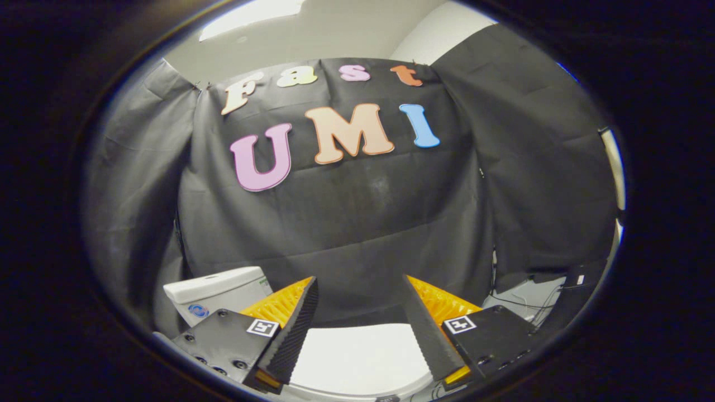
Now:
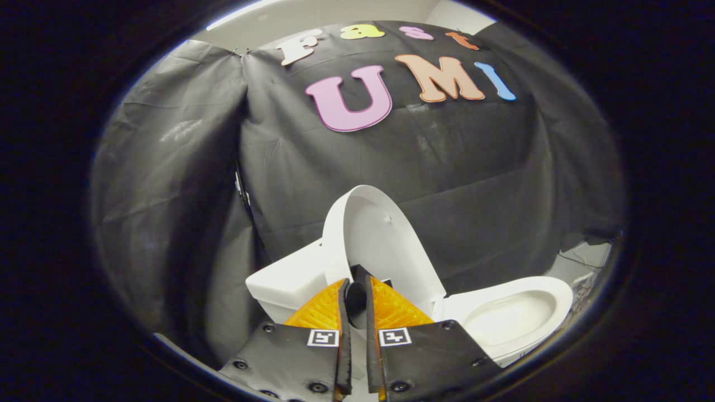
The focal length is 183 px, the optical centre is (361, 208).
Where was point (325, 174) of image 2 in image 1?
[235, 226]
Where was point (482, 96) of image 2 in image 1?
[391, 148]
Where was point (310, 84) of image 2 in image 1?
[234, 141]
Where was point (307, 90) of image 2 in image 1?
[231, 147]
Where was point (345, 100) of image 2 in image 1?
[255, 160]
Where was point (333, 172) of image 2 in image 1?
[241, 225]
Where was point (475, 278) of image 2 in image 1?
[375, 323]
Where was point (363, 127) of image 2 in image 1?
[266, 188]
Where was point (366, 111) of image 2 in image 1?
[269, 173]
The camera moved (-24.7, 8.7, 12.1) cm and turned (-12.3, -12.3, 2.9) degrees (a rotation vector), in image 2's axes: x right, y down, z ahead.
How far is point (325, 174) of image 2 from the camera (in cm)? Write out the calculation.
Match in image 1: (235, 226)
Lens distortion: too large to triangulate
Estimated depth ≈ 57.7 cm
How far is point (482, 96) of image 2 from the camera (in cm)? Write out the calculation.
Match in image 1: (391, 148)
Lens distortion: too large to triangulate
Estimated depth ≈ 48.6 cm
